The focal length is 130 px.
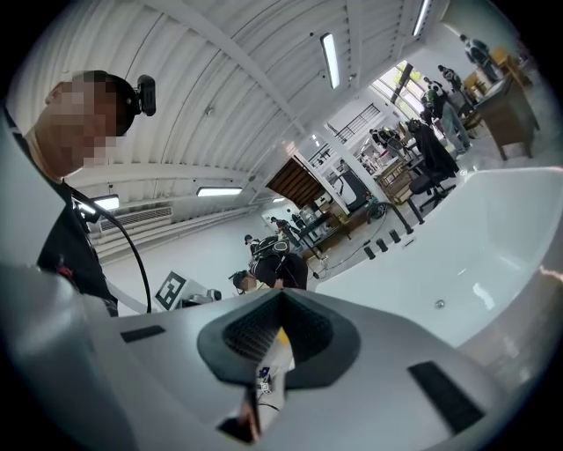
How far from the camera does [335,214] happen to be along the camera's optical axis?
125.53 inches

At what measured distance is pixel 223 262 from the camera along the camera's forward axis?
3021mm

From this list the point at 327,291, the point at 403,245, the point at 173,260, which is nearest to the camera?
the point at 403,245

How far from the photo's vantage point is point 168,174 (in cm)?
147.5

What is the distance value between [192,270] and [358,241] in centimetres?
338.5

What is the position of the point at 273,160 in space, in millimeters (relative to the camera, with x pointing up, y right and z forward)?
(1757, -184, 3378)

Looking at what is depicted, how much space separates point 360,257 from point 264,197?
138.07 inches

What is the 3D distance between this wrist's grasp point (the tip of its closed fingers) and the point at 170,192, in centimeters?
266.7

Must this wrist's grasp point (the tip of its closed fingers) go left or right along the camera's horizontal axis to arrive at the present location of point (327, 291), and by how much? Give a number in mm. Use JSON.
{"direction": "right", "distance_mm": 338}

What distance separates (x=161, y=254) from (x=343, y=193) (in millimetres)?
4467

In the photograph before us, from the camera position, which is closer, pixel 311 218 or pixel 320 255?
pixel 320 255

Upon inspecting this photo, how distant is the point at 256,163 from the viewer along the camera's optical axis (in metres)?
2.74

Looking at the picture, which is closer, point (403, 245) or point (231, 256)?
point (403, 245)

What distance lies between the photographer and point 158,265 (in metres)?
2.01

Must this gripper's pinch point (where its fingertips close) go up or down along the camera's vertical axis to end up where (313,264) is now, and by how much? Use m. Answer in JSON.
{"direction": "down", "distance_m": 0.850}

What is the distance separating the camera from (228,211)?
3540 mm

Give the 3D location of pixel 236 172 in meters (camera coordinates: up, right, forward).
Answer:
(1.182, -0.960, 2.739)

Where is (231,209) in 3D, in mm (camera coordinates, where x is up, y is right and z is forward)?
(509, -1449, 3873)

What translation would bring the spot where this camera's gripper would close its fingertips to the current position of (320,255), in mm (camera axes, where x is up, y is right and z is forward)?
(-682, 1010, 3073)

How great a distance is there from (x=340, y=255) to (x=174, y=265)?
10.895 feet

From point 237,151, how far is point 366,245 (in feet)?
9.40

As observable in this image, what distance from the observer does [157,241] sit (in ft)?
6.94

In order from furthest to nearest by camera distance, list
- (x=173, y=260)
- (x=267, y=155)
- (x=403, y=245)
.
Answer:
(x=267, y=155)
(x=173, y=260)
(x=403, y=245)

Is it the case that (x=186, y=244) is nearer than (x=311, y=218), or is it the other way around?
(x=186, y=244)

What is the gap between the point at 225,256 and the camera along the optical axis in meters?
3.14

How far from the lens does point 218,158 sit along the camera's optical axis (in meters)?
2.12

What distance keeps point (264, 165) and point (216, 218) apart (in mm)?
1876
